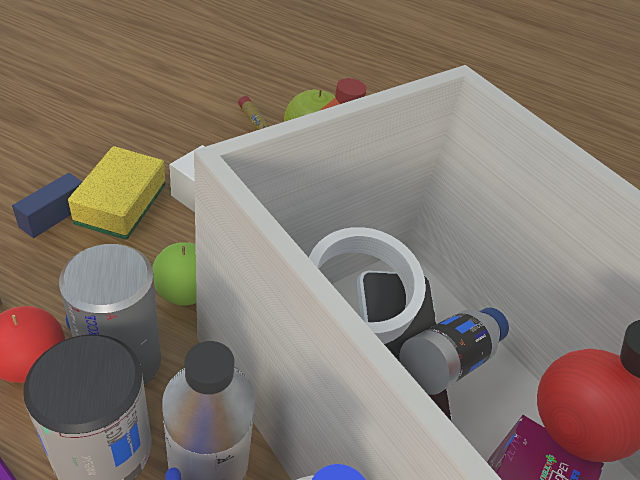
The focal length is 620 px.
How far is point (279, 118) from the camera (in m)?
0.815
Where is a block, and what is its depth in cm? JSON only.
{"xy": [46, 205], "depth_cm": 61.4}
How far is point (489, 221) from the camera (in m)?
0.562
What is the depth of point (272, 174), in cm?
45.6
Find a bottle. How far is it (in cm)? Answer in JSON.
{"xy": [453, 348], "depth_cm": 45.4}
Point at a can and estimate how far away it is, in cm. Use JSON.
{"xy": [114, 300], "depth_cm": 43.9}
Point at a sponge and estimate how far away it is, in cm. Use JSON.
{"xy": [117, 192], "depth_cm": 63.2}
